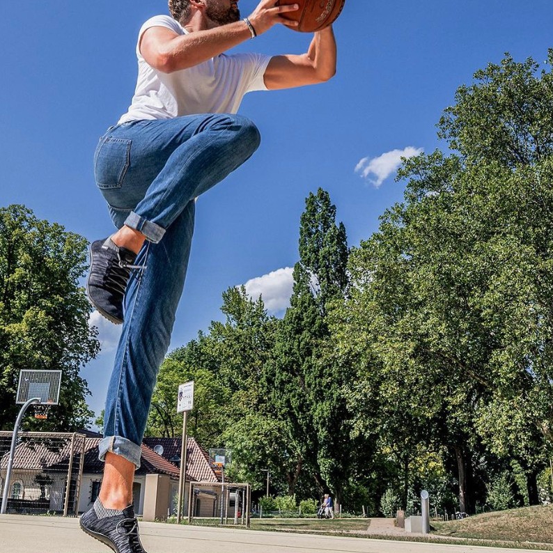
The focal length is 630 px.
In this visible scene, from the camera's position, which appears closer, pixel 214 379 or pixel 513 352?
pixel 513 352

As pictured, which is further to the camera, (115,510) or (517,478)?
(517,478)

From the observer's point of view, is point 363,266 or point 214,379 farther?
point 214,379

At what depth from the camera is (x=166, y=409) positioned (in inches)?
2000

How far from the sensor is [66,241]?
31093 mm

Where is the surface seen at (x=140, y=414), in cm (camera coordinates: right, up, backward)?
(-49, -50, -232)

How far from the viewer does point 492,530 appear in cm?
1664

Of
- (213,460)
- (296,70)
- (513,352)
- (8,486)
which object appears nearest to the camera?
(296,70)

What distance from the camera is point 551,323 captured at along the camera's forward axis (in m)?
23.6

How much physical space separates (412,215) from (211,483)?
15.9 metres

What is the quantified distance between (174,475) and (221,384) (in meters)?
11.5

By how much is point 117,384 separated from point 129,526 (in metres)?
0.49

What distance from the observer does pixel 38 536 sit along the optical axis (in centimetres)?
345

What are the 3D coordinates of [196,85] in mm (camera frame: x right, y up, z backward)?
(-347, 834, -2733)

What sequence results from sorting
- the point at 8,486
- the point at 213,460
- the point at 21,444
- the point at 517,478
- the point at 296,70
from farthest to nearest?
the point at 517,478 > the point at 213,460 > the point at 21,444 > the point at 8,486 > the point at 296,70

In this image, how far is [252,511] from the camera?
4549 centimetres

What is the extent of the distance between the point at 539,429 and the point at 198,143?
25.6 metres

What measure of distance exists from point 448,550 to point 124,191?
4.79 metres

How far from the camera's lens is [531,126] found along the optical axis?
94.7ft

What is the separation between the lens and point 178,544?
3.81m

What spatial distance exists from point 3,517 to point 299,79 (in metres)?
6.94

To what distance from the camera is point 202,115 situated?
247 cm

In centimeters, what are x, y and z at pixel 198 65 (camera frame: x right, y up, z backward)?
(-34, 91, -270)
